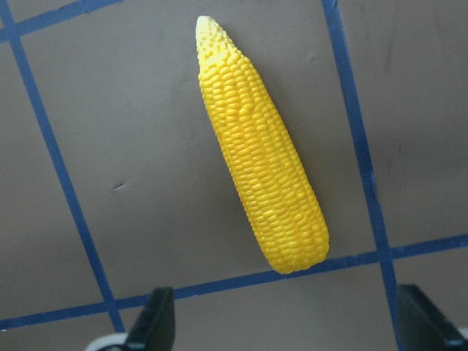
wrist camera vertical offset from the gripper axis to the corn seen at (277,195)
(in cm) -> Up by 2.9 cm.
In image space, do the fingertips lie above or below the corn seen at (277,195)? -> Below.
